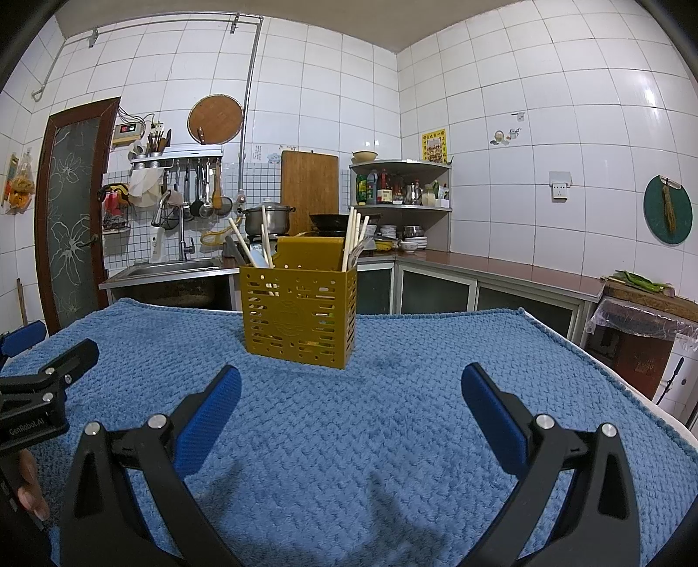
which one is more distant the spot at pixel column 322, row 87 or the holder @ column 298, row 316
spot at pixel column 322, row 87
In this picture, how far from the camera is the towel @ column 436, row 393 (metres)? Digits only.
0.285
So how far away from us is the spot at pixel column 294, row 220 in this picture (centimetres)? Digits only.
172.9
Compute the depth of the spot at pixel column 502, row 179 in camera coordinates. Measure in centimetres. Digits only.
139.7
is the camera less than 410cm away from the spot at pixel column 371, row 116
Yes
